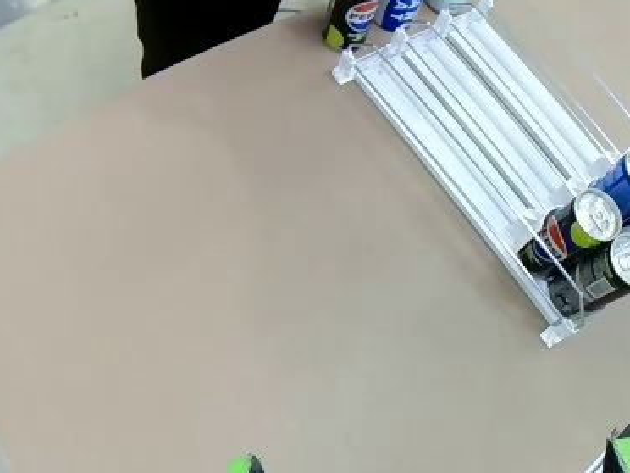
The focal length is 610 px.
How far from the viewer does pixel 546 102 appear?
0.709 metres

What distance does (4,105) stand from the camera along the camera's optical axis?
1.558 m

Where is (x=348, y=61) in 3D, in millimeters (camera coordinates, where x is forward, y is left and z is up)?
(652, -33, 191)

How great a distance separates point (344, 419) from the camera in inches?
20.73

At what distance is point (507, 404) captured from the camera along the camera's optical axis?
1.831ft

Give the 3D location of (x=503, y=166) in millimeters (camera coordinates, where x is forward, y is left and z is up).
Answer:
(658, -208, 80)

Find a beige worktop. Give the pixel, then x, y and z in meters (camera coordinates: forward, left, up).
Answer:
(188, 302), at (0.544, 0.114, -0.058)

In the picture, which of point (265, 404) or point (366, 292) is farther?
point (366, 292)

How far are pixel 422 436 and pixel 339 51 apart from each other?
0.428 m

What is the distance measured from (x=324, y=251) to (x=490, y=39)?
370mm

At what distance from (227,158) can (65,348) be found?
240mm

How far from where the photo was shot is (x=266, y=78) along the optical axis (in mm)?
651

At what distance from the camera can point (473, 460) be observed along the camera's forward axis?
0.530 meters

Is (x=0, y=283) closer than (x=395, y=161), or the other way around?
(x=0, y=283)

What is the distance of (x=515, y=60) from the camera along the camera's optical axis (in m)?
0.727

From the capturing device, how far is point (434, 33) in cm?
71.2

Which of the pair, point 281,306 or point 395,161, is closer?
point 281,306

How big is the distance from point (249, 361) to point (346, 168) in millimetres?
221
